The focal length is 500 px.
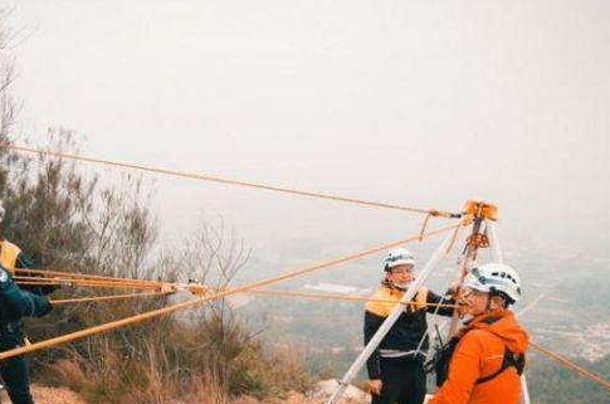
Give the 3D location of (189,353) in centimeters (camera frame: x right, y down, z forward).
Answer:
(-170, 223, 699)

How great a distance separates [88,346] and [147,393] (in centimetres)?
134

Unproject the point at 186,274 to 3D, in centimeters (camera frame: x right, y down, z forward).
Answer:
(-187, 116, 762)

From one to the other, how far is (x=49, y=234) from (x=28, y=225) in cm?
39

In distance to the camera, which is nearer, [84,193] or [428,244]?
[84,193]

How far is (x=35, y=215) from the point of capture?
7.47 metres

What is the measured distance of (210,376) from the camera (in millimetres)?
6489

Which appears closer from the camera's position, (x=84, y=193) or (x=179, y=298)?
(x=84, y=193)

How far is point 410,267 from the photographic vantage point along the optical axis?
5.15m

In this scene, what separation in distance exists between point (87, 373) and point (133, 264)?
203cm

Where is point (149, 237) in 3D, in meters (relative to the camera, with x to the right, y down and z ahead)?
(-2.51, 0.57, 7.73)

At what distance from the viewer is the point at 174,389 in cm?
609

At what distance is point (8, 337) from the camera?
360 cm

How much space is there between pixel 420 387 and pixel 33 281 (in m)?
3.85

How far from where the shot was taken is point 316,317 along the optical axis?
5301cm

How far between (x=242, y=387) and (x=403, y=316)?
9.88 feet

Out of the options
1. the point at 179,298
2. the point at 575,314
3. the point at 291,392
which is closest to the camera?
the point at 291,392

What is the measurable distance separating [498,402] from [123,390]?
173 inches

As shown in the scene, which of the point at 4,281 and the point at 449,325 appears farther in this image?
the point at 449,325

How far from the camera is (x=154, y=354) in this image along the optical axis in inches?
250

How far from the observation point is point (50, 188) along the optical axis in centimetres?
756

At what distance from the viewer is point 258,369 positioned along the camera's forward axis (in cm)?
742

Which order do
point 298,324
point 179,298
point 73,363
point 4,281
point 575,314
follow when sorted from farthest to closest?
point 575,314 > point 298,324 > point 179,298 > point 73,363 > point 4,281
